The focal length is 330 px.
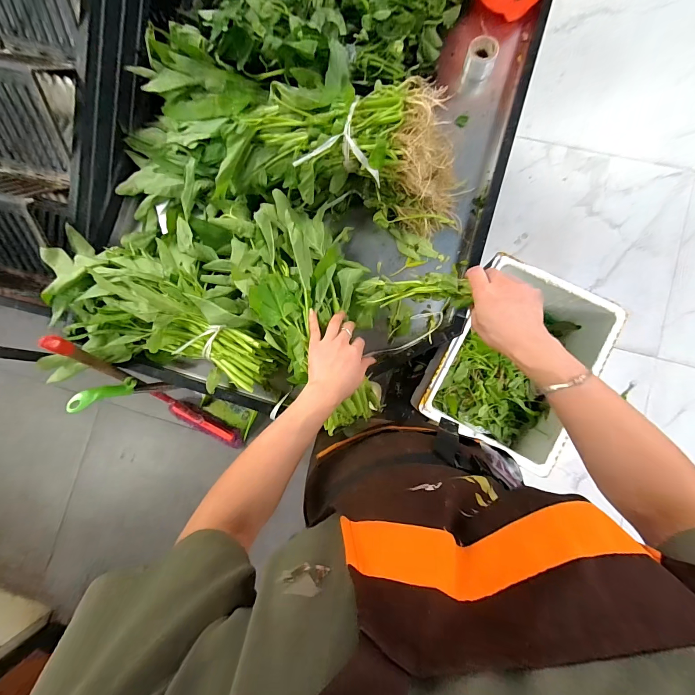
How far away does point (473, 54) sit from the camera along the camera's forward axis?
641 millimetres

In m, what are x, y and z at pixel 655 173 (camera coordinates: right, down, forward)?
(1.279, -0.721, 1.366)

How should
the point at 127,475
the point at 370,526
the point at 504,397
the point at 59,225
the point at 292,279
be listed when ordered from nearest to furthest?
1. the point at 370,526
2. the point at 292,279
3. the point at 59,225
4. the point at 504,397
5. the point at 127,475

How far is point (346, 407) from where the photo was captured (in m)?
0.52

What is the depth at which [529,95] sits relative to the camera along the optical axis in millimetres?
1578

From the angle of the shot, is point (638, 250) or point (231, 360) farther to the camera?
point (638, 250)

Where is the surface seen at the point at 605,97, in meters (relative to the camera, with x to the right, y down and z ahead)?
(1.293, -1.252, 1.647)

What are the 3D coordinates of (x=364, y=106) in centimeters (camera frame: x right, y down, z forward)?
(2.6, -37.1, 50.7)

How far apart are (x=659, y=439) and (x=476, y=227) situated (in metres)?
0.46

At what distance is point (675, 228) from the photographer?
1334mm

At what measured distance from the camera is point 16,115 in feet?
1.90

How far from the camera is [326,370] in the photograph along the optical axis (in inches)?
18.81

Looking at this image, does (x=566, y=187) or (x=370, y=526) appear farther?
(x=566, y=187)

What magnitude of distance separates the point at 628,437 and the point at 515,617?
0.819ft

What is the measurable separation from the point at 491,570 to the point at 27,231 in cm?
85.7

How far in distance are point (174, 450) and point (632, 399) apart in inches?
83.98

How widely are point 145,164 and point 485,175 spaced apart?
2.181 feet

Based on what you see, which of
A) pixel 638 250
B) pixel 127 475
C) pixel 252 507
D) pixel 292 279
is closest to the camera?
pixel 252 507

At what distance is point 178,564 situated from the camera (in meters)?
0.27

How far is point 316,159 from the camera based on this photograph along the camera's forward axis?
21.04 inches

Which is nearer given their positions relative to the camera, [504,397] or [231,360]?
[231,360]

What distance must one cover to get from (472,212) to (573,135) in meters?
1.46

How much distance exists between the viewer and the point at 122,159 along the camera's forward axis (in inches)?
26.52
